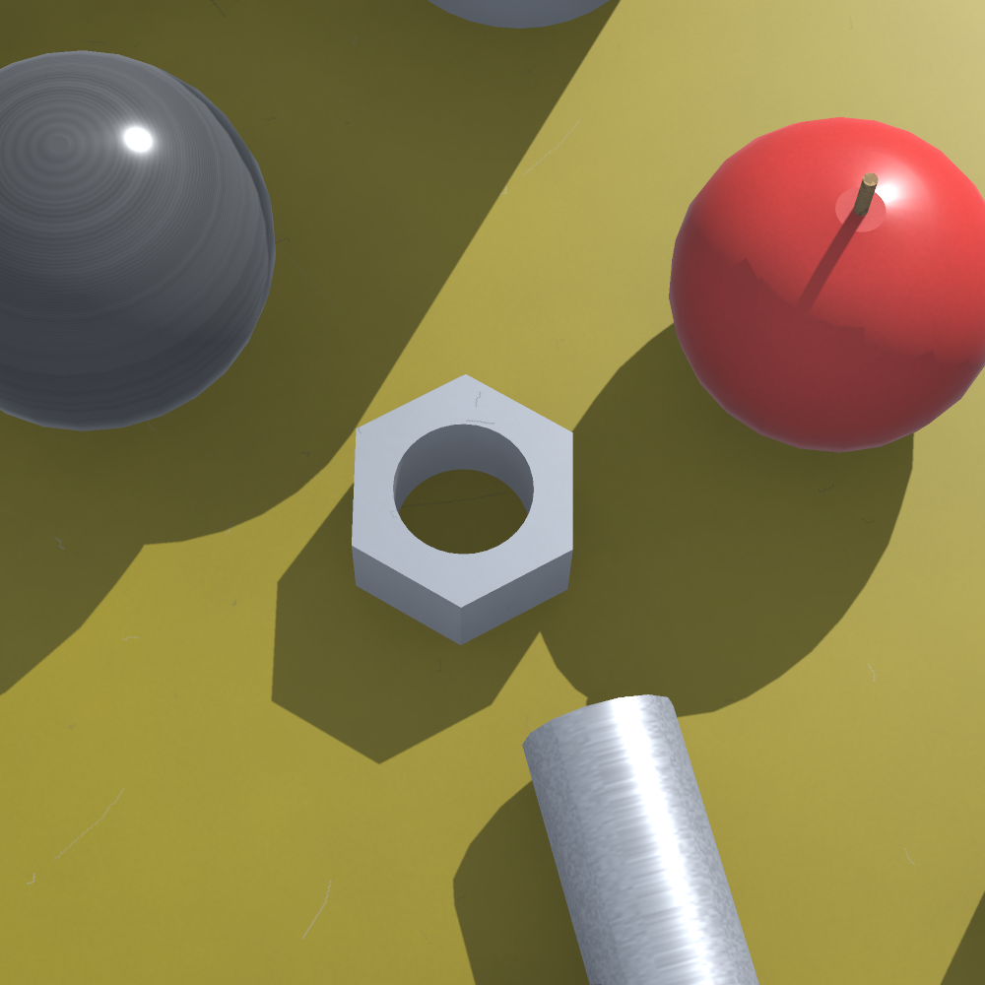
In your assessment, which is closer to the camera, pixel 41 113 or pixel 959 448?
pixel 41 113

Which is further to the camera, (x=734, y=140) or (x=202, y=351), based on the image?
(x=734, y=140)

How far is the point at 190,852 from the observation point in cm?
41.3

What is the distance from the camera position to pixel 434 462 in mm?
435

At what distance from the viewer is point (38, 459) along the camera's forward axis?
44.1 centimetres

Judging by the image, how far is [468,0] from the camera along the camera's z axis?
1.543 ft

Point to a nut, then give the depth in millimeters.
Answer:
[459, 442], 430 millimeters

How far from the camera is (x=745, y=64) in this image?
0.476 metres

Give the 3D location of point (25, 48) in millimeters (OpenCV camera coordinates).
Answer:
(-93, -89, 475)

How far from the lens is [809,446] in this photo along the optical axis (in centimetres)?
42.3

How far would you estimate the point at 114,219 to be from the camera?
0.389 m

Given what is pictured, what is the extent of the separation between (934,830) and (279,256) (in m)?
0.163

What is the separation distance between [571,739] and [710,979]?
4.6 centimetres

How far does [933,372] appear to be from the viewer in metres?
0.406

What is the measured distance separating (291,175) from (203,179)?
68 mm

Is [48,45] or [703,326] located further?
[48,45]

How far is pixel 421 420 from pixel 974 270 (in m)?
0.100

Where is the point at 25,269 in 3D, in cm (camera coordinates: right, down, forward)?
(-7.6, -3.6, 38.9)
